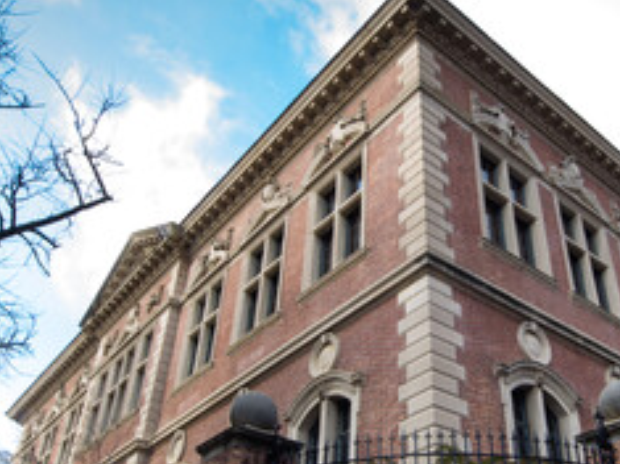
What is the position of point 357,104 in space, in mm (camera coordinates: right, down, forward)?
(1234, -2977, 16328)

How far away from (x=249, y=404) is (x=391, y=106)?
856 cm

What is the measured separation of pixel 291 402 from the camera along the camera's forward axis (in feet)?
42.6

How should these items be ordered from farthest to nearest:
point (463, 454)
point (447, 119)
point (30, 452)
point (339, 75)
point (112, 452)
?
1. point (30, 452)
2. point (112, 452)
3. point (339, 75)
4. point (447, 119)
5. point (463, 454)

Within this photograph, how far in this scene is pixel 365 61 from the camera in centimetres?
1640

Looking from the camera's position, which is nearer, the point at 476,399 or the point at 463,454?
the point at 463,454

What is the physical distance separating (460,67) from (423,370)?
27.6 ft

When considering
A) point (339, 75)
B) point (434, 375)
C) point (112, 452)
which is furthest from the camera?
point (112, 452)

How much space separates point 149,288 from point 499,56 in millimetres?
14710

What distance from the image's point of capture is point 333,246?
14.8m

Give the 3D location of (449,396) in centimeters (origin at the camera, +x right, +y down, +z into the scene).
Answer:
(213, 249, 976)

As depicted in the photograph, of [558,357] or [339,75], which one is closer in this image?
[558,357]

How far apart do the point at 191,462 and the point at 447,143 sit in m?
9.63

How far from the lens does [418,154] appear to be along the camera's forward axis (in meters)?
13.2

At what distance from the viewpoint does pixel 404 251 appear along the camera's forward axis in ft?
39.4

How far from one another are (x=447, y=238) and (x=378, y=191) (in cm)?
231

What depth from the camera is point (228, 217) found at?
20764mm

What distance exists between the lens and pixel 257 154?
1911 cm

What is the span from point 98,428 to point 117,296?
497 centimetres

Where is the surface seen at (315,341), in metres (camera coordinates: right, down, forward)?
(0.16, 2.18, 13.29)

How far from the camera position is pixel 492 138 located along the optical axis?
15.0 m

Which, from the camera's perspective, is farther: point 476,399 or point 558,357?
point 558,357

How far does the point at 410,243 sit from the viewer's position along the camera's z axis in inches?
471
